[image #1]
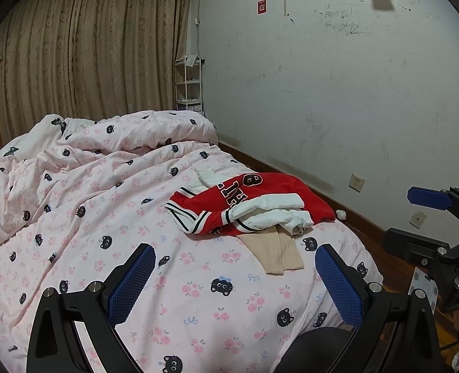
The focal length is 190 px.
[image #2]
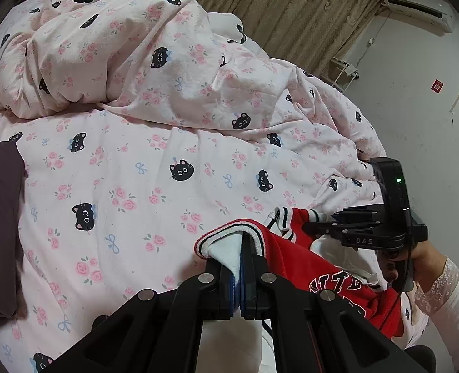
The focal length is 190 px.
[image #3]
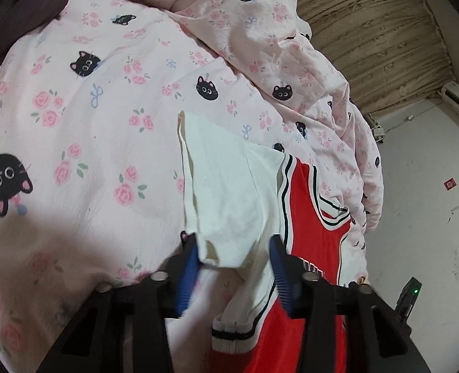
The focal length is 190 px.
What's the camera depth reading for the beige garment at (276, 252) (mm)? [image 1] 304
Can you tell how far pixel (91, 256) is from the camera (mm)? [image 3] 66
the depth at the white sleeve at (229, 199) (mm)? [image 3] 149
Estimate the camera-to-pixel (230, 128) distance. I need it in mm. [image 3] 199
